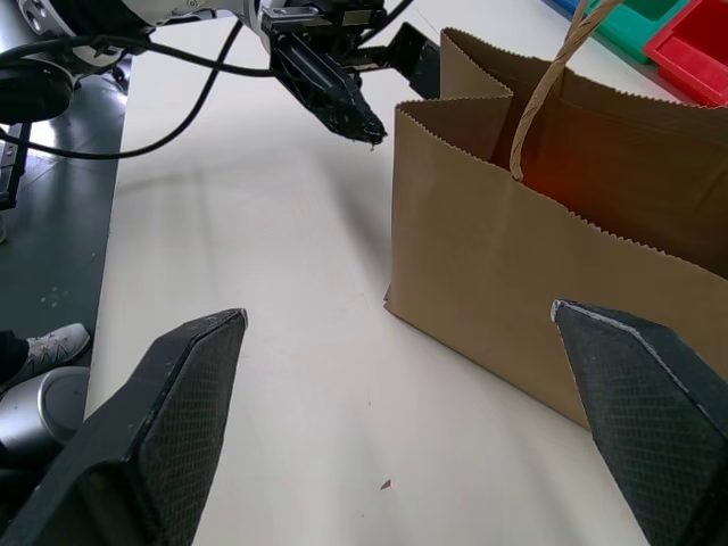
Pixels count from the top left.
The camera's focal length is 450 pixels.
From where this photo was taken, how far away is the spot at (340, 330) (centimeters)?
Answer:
28.6 cm.
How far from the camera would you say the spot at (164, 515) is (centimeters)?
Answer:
6.2 cm.
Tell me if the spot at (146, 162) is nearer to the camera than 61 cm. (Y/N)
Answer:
Y.
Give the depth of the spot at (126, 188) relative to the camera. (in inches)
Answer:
14.5 in.
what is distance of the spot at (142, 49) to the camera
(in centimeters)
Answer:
30.2 cm.
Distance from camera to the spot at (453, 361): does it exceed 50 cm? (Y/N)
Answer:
N.
